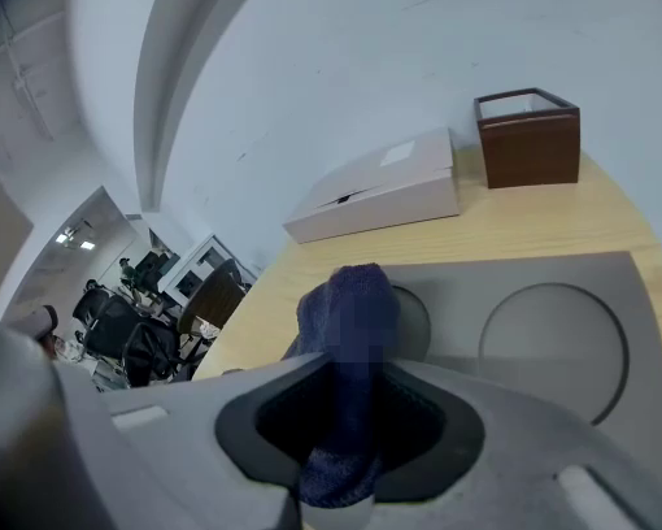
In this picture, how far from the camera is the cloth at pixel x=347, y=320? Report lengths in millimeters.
102 millimetres or so.
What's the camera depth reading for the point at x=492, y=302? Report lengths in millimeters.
I'd estimate 89 millimetres.
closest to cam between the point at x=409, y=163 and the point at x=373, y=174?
The point at x=409, y=163 is closer.
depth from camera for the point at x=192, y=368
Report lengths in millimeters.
Approximately 1032 millimetres.
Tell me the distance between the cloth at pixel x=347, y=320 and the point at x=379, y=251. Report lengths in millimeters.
I get 177 millimetres.
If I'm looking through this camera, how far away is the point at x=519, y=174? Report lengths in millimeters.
170 millimetres.
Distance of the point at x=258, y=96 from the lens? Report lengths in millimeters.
I'd say 455 millimetres.
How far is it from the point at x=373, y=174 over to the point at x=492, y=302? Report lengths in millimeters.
It comes to 276 millimetres.
